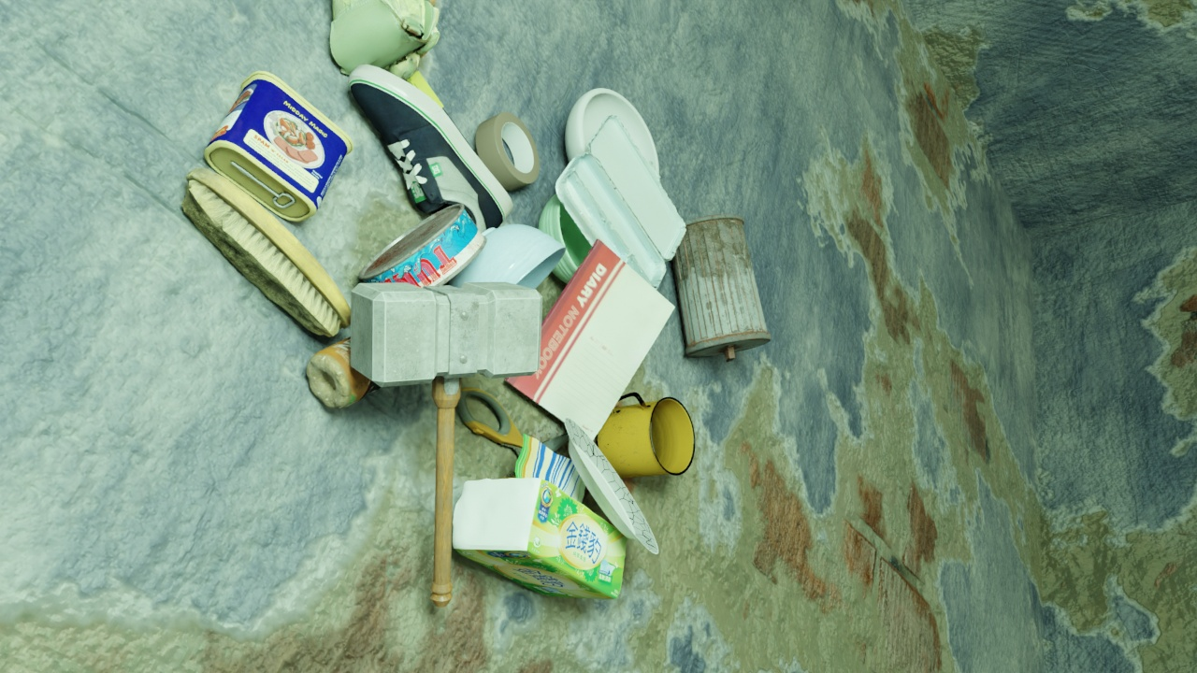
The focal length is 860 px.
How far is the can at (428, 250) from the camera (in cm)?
88.6
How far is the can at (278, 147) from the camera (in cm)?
82.8
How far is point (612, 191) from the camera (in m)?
1.11
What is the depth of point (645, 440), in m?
1.08
